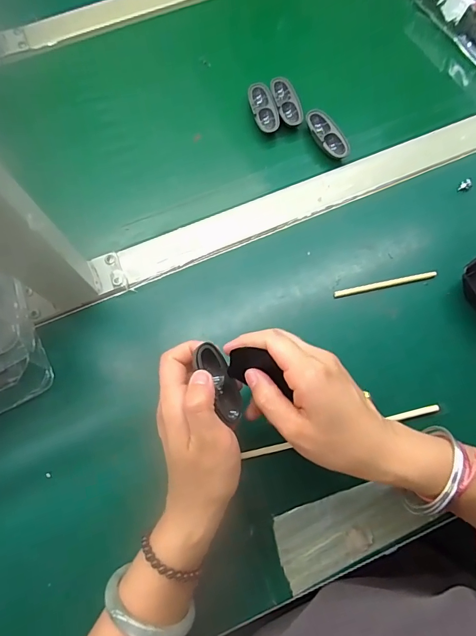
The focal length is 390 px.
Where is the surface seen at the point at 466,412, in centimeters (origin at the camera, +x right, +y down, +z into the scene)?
(20.4, 8.4, 34.5)

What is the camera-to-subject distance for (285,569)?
314 millimetres

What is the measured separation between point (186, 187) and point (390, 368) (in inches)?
11.17

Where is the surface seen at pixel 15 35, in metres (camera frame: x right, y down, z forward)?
(-0.271, -0.344, 0.473)

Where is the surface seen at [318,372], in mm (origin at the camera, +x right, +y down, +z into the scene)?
(52, 35, 251)

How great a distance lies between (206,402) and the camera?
253 millimetres

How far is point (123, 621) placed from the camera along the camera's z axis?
0.826ft

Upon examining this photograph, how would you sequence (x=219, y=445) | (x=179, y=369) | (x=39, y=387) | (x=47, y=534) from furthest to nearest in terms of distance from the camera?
(x=47, y=534) → (x=39, y=387) → (x=179, y=369) → (x=219, y=445)

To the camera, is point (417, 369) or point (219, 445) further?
point (417, 369)

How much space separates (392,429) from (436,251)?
0.705 ft

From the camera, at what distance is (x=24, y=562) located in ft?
1.212

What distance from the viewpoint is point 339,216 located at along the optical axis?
400 millimetres

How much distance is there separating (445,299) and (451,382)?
0.261 ft

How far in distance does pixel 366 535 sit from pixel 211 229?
0.312m

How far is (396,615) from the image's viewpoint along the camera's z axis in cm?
24.7

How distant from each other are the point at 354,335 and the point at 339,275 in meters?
0.062

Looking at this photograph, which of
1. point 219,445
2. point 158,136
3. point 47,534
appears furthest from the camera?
point 158,136

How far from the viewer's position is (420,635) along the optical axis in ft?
0.699

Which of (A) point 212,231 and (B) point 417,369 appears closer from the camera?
(B) point 417,369

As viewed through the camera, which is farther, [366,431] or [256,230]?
[256,230]

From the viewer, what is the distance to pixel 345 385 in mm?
262

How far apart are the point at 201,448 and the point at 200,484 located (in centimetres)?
2.4

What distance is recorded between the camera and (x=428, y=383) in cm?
35.5
